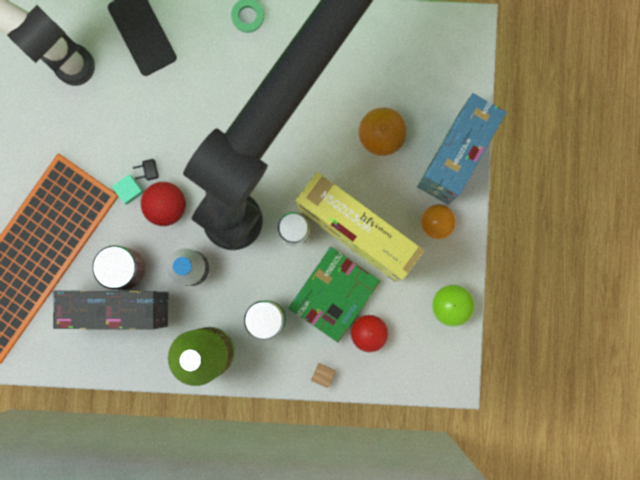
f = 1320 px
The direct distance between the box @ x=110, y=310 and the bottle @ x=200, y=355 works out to 0.20 m.
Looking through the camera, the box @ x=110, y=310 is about 2.11 m away.
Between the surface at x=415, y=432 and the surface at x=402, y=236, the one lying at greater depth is the surface at x=415, y=432.
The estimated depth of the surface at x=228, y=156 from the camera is 1.75 m.
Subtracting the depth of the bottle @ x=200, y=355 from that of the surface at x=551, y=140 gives 1.03 m.
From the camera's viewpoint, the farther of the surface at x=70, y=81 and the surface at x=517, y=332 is the surface at x=517, y=332.
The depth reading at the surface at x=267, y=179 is 2.31 m.
